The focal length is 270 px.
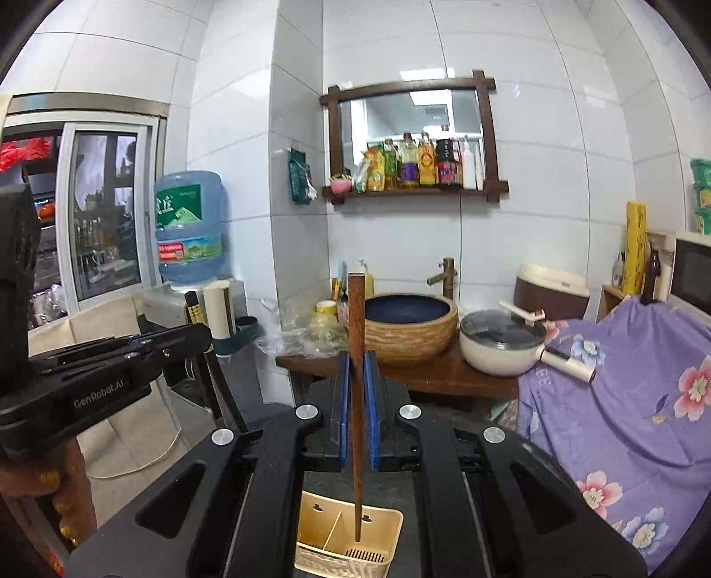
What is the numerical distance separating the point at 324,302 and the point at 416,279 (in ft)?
1.344

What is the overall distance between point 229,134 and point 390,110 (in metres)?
0.685

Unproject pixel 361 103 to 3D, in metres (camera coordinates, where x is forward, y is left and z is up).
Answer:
(1.048, -0.030, 0.834)

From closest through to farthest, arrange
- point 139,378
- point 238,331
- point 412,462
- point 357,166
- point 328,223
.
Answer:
point 412,462
point 139,378
point 238,331
point 357,166
point 328,223

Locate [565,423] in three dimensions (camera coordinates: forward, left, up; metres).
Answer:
(0.495, -0.556, -0.362)

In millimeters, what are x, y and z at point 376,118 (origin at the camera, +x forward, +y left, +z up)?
(1050, -95, 744)

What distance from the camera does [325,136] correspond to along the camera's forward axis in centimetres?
113.8

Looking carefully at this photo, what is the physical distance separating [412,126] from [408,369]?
0.967m

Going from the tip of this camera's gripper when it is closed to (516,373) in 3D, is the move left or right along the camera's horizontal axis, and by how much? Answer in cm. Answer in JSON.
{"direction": "right", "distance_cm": 46.2}

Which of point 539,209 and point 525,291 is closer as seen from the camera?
point 525,291

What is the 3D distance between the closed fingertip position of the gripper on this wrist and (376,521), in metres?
0.254

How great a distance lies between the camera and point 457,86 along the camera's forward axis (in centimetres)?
85.1

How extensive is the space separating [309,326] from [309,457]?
917mm

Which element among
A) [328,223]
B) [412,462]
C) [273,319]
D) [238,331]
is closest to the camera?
[412,462]

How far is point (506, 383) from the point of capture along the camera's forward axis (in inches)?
26.20

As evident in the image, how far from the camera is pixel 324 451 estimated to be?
64 millimetres

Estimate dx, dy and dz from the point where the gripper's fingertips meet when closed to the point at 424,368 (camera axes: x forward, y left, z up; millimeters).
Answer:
(666, -212, -216)

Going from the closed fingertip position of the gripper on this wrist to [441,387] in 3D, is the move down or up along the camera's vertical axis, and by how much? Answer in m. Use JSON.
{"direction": "down", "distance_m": 0.251}

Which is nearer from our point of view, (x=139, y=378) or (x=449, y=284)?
(x=139, y=378)

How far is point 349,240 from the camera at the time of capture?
4.006 feet

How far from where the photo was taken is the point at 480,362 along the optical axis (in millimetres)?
701

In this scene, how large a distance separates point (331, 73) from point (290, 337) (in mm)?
1242

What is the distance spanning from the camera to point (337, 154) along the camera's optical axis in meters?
1.122

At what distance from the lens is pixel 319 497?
24.3cm

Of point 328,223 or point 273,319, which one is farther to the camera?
point 328,223

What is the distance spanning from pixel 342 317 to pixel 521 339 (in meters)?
0.665

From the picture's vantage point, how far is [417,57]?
2.923ft
